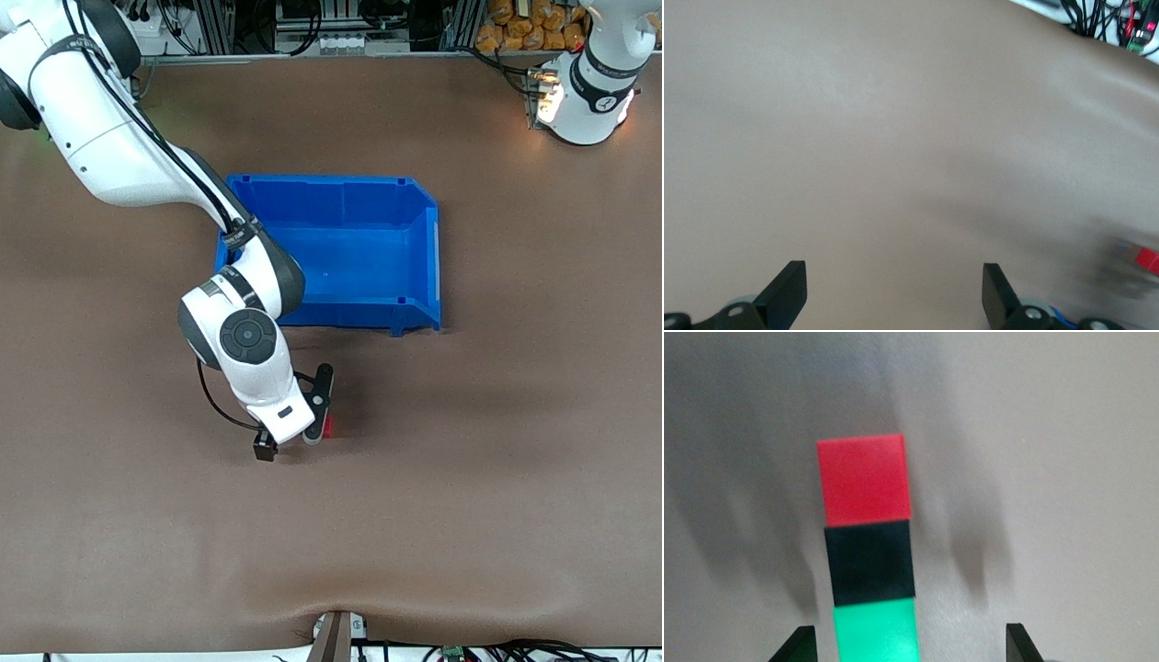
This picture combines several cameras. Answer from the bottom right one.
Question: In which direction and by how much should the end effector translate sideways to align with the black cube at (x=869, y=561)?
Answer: Left 1.6 cm.

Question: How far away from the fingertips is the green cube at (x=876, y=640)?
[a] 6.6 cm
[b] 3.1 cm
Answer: b

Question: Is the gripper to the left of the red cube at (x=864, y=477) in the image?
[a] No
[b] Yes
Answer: a

